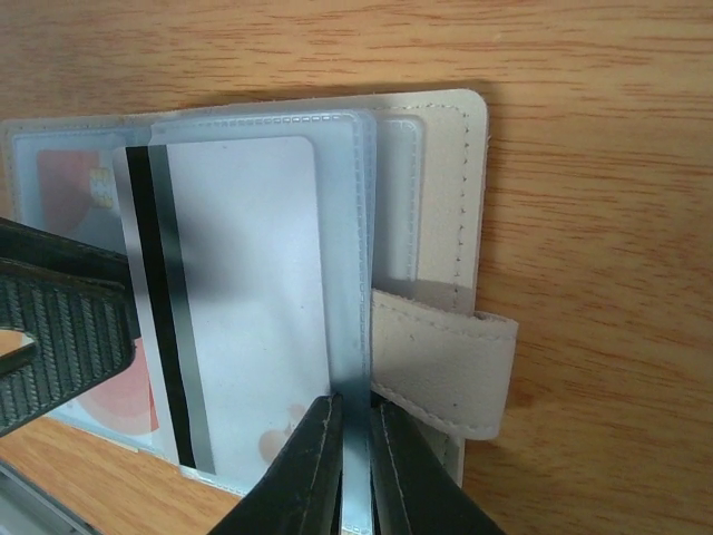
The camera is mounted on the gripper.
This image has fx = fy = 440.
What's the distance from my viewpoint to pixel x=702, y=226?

Pixel x=702, y=226 sits about 0.067m away.

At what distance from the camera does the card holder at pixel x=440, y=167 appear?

It's about 0.079m away.

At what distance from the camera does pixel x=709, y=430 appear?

0.071m, roughly.

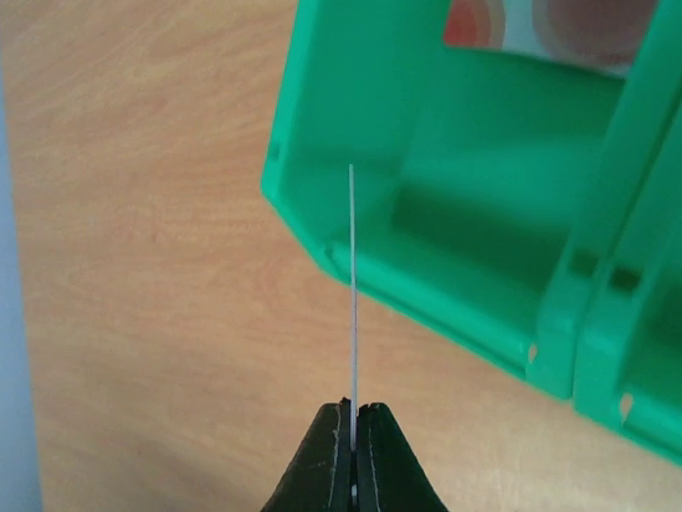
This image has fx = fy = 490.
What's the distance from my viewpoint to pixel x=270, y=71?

Pixel x=270, y=71 sits about 0.289m away.

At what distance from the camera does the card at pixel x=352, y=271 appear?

It's about 0.144m away.

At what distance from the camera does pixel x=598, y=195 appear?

0.112m, roughly.

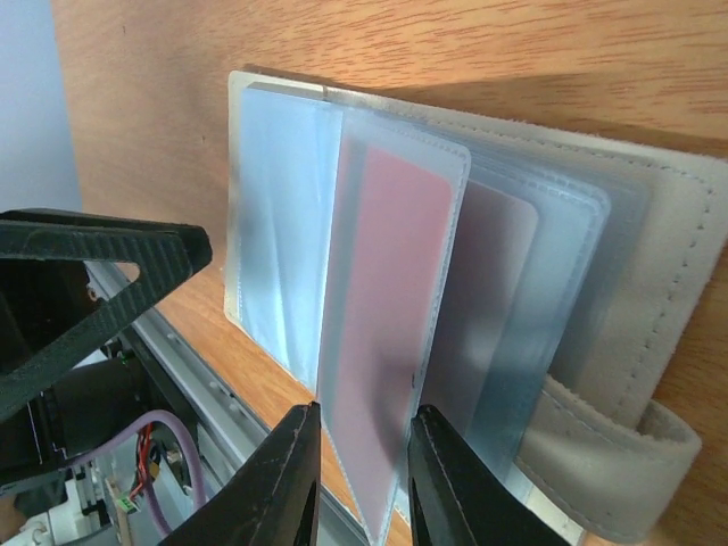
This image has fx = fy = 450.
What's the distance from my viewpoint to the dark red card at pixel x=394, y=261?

The dark red card at pixel x=394, y=261 sits about 0.093m away.

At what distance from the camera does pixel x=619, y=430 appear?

It's about 0.072m away.

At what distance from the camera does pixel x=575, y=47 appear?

0.077m, roughly.

